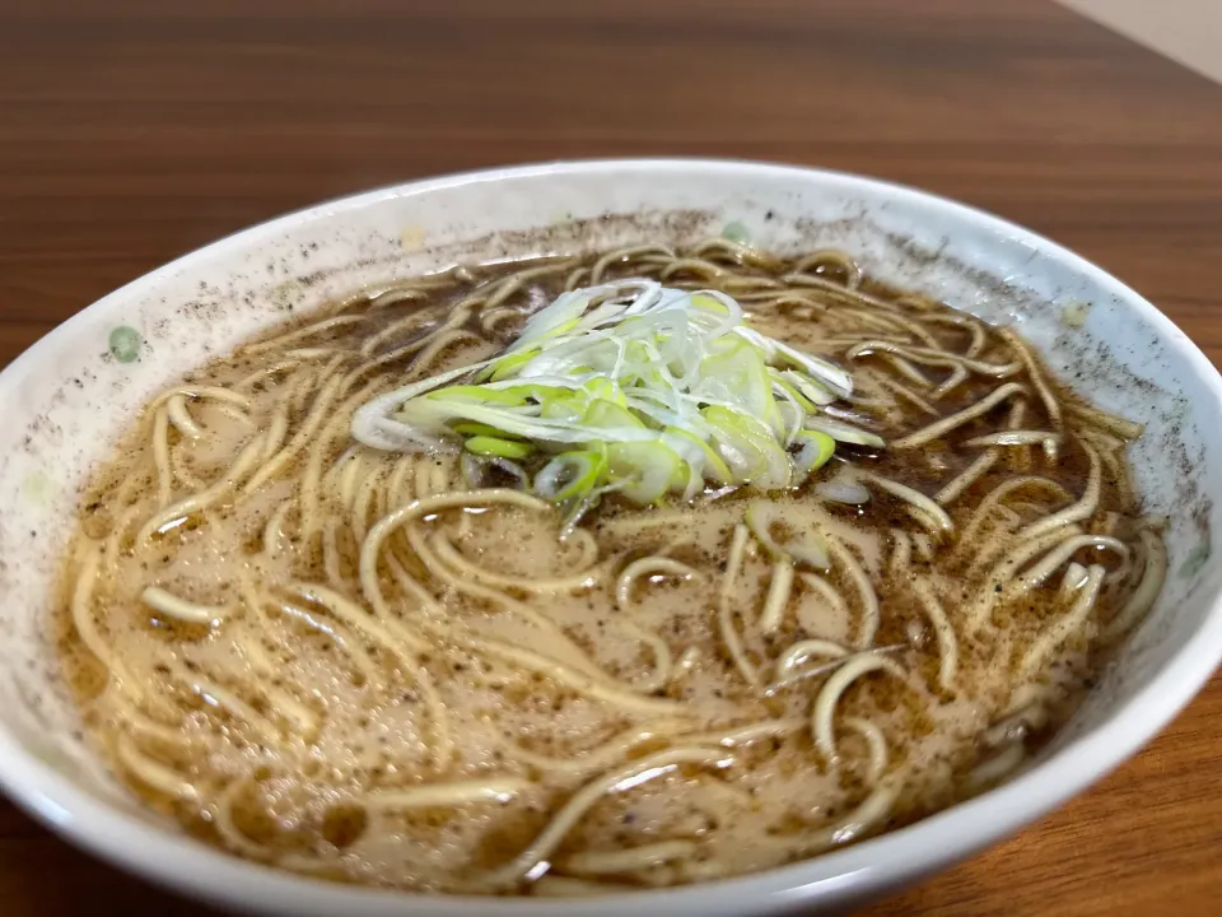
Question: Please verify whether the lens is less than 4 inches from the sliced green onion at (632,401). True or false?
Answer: false

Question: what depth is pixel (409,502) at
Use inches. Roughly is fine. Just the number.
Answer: 7

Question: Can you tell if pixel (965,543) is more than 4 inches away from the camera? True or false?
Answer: true

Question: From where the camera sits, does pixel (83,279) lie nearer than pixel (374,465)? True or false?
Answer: false

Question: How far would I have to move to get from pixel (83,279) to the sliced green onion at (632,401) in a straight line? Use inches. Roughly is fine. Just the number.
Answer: 5

